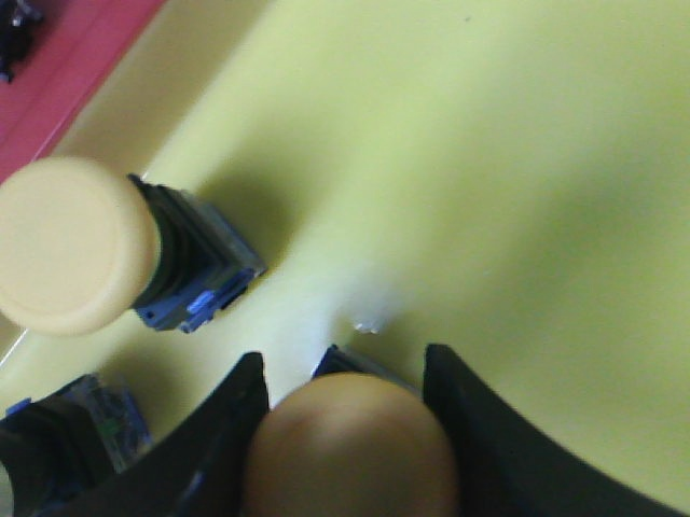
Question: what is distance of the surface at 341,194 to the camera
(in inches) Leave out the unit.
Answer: 7.1

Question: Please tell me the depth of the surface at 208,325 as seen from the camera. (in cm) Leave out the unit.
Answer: 18.3

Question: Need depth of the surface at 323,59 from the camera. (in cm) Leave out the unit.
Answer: 18.5

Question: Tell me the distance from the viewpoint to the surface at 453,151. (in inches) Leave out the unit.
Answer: 6.9

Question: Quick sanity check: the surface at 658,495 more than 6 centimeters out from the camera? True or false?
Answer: true

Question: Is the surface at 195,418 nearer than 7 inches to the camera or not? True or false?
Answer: true

